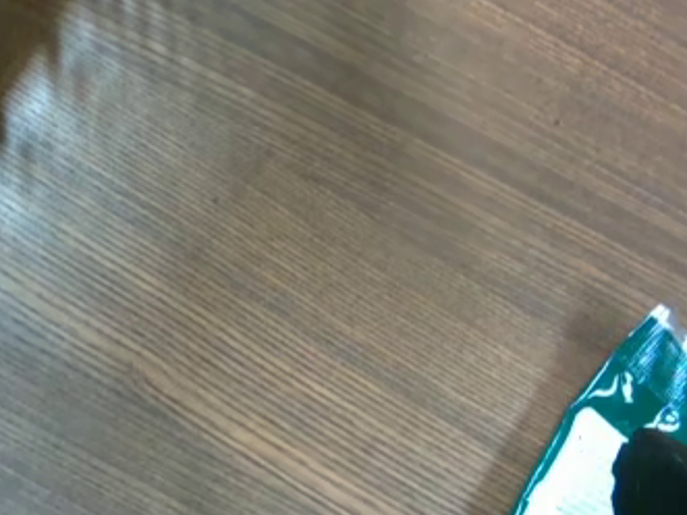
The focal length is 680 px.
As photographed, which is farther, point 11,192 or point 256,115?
point 256,115

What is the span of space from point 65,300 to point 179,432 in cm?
6.2

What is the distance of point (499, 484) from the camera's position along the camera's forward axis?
258 millimetres

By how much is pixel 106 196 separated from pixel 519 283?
0.527 ft

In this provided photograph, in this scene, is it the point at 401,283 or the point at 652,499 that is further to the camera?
the point at 401,283

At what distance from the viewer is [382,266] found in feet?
0.850

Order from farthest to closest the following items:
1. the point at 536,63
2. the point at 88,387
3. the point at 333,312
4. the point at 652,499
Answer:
the point at 536,63 > the point at 333,312 > the point at 88,387 > the point at 652,499

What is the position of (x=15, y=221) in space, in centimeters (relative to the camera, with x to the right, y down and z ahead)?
(-11.9, -1.3, 23.2)

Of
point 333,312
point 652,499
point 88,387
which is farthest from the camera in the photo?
point 333,312

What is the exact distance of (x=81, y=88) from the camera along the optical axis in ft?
0.799

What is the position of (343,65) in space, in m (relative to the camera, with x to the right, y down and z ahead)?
(-0.001, -0.076, 0.267)

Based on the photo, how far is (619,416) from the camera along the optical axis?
26.2 cm

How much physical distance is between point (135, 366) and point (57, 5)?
0.142m

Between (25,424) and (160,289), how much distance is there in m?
0.066

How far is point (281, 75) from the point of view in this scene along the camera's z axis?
0.261m

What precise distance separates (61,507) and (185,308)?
80 mm

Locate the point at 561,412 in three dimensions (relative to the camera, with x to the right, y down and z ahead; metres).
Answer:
(0.081, 0.058, 0.266)

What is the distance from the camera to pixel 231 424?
239 mm

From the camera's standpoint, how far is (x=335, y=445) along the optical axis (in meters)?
0.246

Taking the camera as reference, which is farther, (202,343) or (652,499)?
(202,343)

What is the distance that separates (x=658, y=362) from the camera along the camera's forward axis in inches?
10.45

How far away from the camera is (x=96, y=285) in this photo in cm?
23.5

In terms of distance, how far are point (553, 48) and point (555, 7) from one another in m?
0.019
